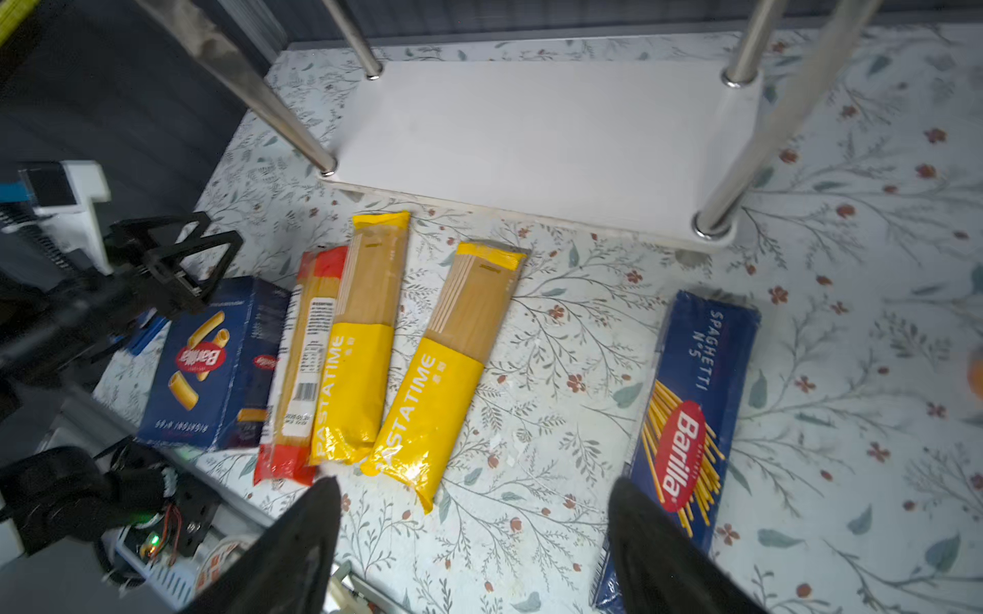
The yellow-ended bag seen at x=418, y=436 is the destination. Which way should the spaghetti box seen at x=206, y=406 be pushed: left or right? Right.
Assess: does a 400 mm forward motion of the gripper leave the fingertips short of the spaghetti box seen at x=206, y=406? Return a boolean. False
